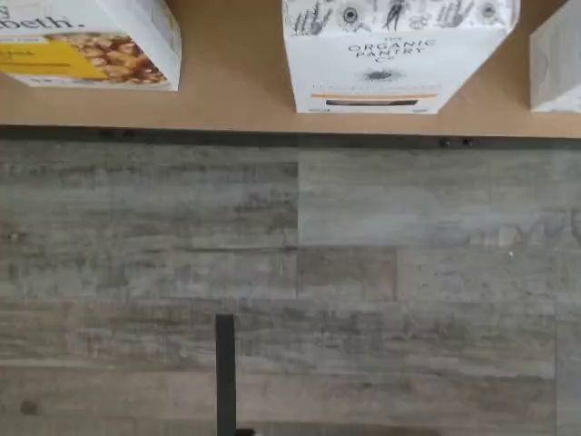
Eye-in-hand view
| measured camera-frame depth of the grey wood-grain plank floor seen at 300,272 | 21.2in |
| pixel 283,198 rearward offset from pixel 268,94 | 2.8in |
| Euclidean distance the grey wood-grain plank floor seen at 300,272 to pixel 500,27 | 12.2in |
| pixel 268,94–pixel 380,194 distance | 5.9in |
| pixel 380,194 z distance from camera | 21.2in |
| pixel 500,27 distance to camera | 11.3in |
